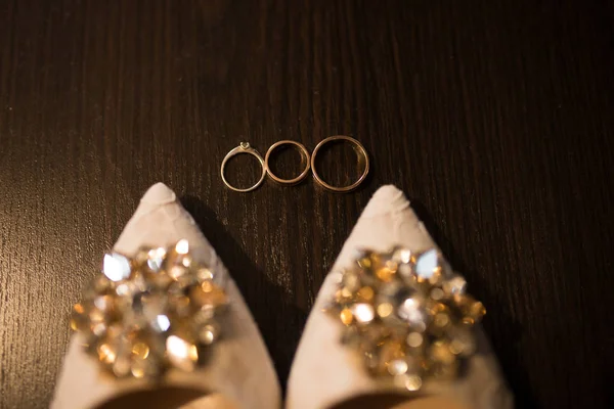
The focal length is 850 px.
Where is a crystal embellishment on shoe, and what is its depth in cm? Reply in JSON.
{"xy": [405, 315], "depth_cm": 26.7}
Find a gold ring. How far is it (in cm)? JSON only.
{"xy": [356, 149], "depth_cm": 32.4}
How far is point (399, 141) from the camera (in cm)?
32.6
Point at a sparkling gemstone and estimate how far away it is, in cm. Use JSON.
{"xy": [181, 353], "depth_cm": 26.5}
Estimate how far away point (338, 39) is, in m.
0.339
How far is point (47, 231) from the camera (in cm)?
31.7
